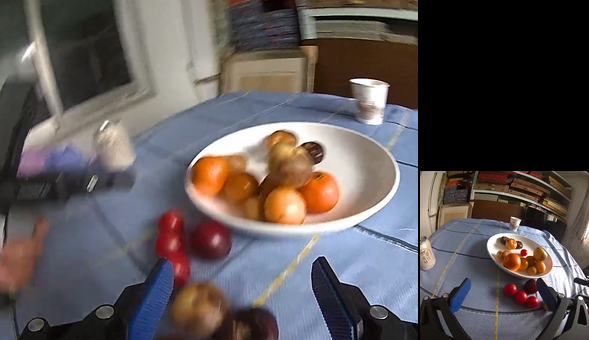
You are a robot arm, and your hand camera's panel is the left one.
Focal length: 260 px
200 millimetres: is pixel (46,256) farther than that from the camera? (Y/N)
Y.
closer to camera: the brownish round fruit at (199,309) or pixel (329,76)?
brownish round fruit at (199,309)
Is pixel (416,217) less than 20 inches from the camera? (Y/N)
Y.
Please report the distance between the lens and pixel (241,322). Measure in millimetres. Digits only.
152
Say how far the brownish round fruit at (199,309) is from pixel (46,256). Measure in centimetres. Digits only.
26
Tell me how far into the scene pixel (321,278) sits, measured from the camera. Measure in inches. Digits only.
3
